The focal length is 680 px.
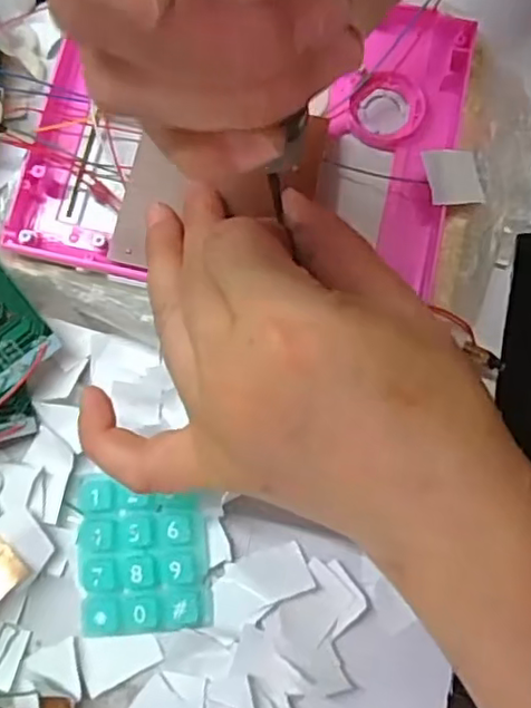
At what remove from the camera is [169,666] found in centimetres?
27.5

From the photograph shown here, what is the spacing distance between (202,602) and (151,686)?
36 millimetres

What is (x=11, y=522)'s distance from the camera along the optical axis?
0.264 meters

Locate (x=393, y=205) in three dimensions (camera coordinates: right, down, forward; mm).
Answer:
(50, -61, 266)

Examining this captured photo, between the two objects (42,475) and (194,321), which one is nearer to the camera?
(194,321)

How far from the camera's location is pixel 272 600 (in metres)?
0.269

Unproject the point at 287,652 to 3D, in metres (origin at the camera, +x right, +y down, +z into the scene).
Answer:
(0.007, 0.106, 0.269)

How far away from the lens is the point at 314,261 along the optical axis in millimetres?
225

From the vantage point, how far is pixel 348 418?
191 mm

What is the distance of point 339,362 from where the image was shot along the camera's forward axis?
185 mm

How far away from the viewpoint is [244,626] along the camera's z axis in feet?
0.893

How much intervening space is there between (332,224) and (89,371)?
0.121 meters

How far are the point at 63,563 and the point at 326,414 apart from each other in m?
0.145

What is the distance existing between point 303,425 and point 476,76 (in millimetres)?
175

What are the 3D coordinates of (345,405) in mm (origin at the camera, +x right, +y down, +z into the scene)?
(21, 12, 189)

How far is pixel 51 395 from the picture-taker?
0.277 meters

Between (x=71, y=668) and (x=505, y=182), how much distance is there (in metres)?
0.249

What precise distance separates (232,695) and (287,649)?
0.083 ft

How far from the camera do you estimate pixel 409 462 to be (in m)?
0.195
